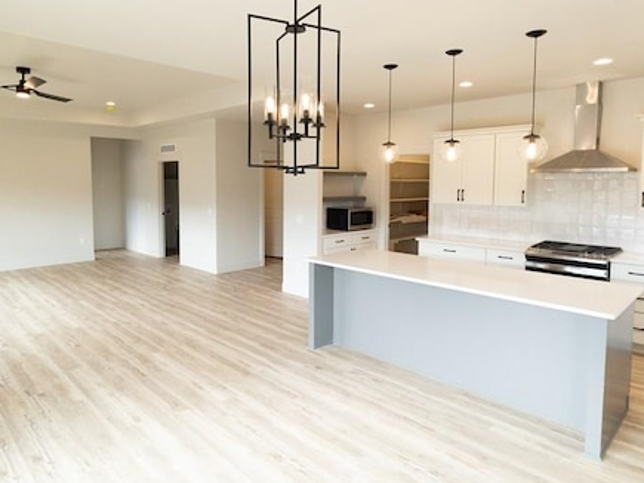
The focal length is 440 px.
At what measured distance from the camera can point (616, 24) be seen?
320 cm

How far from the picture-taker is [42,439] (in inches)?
108

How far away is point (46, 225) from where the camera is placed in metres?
8.04

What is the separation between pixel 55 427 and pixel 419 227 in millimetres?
6430

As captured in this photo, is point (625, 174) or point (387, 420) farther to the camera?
point (625, 174)

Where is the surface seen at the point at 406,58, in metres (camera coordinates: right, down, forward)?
(0.76, -1.67, 4.03)

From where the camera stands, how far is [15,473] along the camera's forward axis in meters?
2.42

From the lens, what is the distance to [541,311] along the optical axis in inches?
126

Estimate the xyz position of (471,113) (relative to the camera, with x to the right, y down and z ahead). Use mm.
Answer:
(1968, -1715, 5968)

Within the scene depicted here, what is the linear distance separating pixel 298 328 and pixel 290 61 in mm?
2820

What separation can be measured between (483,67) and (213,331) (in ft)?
12.6

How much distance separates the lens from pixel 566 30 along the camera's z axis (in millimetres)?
3329

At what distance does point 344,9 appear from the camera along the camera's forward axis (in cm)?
291

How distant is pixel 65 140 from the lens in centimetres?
808

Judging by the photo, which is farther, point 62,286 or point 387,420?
point 62,286

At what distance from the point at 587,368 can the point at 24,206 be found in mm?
8688

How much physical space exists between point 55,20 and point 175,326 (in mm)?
3212

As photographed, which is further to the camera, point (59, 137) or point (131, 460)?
point (59, 137)

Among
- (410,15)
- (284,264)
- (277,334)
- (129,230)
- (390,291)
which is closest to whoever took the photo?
(410,15)

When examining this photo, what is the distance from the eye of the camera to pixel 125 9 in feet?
9.13

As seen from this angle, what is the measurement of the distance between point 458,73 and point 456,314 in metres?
2.49

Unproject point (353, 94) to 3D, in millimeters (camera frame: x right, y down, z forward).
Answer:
(373, -1856, 5509)

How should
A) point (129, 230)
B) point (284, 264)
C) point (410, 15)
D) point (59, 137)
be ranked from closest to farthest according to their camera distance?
point (410, 15) < point (284, 264) < point (59, 137) < point (129, 230)
